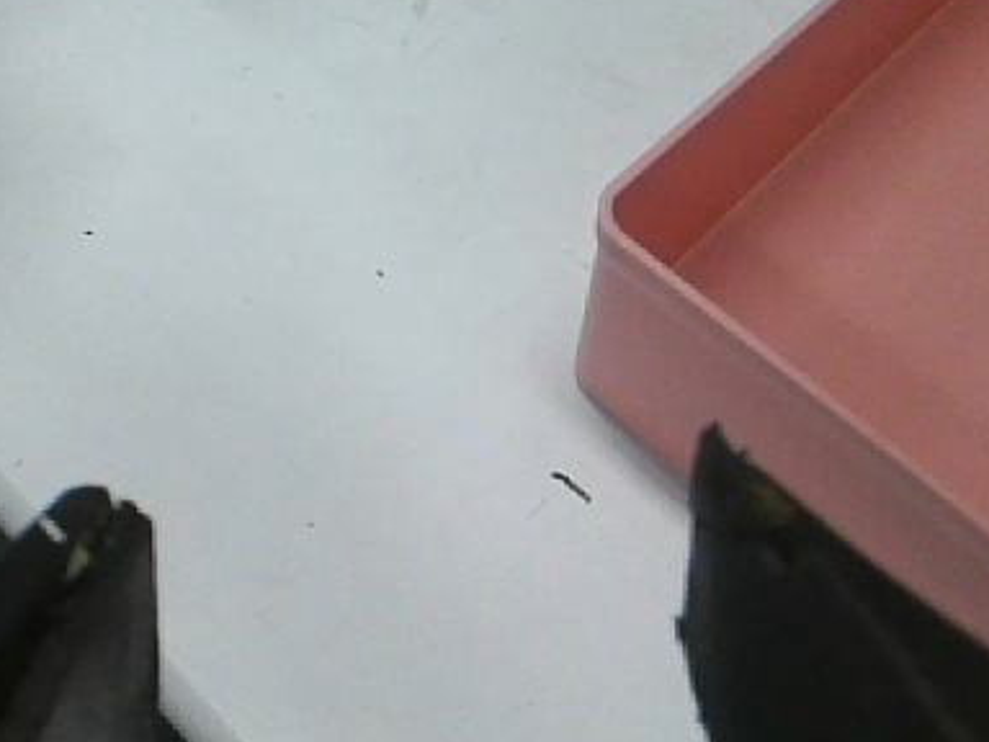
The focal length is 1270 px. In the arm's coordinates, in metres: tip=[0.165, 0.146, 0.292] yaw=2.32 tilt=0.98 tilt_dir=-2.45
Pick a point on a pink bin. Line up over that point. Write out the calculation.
Pink bin: pixel (920, 258)
Where the gripper would land: below the image
Error right in the image ≈ 0.213 m
Error up in the image ≈ 0.220 m
Image right, in the arm's axes = (cos(yaw), sin(yaw)) = (cos(2.32), sin(2.32)) = (-0.681, 0.732)
Image up, in the arm's axes = (-sin(yaw), cos(yaw)) = (-0.732, -0.681)
Move = error right × image right + error up × image up = 0.213 × (-0.681, 0.732) + 0.220 × (-0.732, -0.681) = (-0.306, 0.006) m
New position = tip + move = (0.165, 0.146) + (-0.306, 0.006) = (-0.141, 0.152) m
Distance to move = √((-0.306)² + 0.006²) = 0.306 m
Lined up before moving (within 0.02 m)? 0.306 ≥ 0.02, so no
